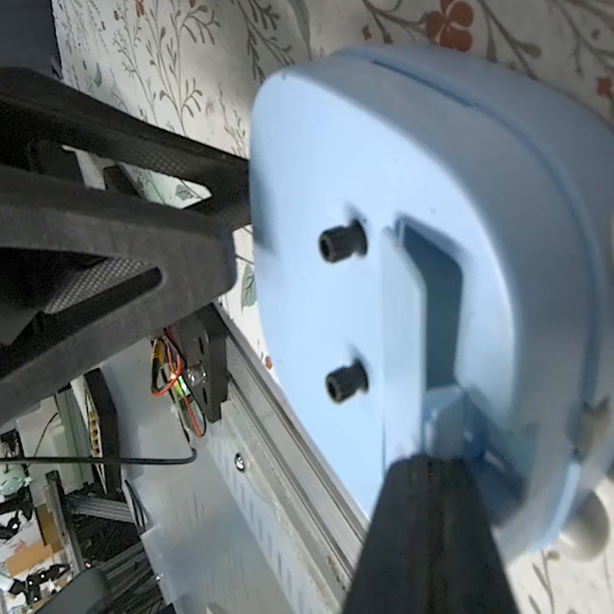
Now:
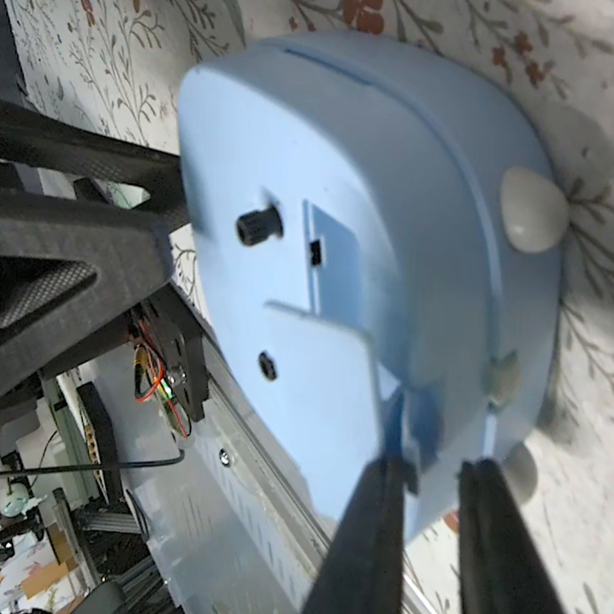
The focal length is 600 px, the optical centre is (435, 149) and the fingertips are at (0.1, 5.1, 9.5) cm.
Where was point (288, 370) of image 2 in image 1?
[360, 394]
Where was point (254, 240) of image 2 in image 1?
[337, 257]
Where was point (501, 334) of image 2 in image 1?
[598, 379]
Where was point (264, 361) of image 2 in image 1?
[333, 382]
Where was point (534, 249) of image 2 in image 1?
out of view
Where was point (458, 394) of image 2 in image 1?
[547, 440]
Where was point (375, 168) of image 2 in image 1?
[486, 195]
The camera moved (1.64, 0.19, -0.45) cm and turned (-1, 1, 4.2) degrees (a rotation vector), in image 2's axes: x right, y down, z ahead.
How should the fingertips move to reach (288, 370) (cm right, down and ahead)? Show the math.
In image 1: (360, 394)
Lens distortion: small
With the camera's turn undone = (360, 394) rotated by (1, -1, -4.2) degrees = (368, 388)
Shift in x = 368 - 288 = 80 px
Pixels from centre = 368 - 435 = -67 px
Depth = (focal length * move right - pixels from centre * move ahead) / shift = (600 * 1.64 - (-67) * (-0.45)) / 80 = (984 - 30.15) / 80 = 953.85 / 80 = 11.9 cm
Right of the camera ~ -2.9 cm
Down from the camera ~ 4.1 cm
From the fingertips = (right, down, depth) - fingertips = (-2.9, 4.1, 11.9) - (0.1, 5.1, 9.5) = (-3.0, -1.0, 2.4) cm
Between the fingers? no
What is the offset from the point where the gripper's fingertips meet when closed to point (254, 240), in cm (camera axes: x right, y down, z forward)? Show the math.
In image 1: (337, 257)
Lens distortion: small
With the camera's turn undone = (337, 257) rotated by (1, -1, -4.2) degrees = (334, 254)
Shift in x = 334 - 254 = 80 px
Pixels from centre = 334 - 435 = -101 px
Depth = (focal length * move right - pixels from centre * move ahead) / shift = (600 * 1.64 - (-101) * (-0.45)) / 80 = (984 - 45.45) / 80 = 938.55 / 80 = 11.7 cm
Right of the camera = (x - centre x) * depth / focal length = (254 - 435) * 11.7 / 600 = -3.5 cm
Down from the camera = (y - centre y) * depth / focal length = (240 - 149) * 11.7 / 600 = 1.8 cm
From the fingertips = (right, down, depth) - fingertips = (-3.5, 1.8, 11.7) - (0.1, 5.1, 9.5) = (-3.6, -3.3, 2.2) cm
Between the fingers? no
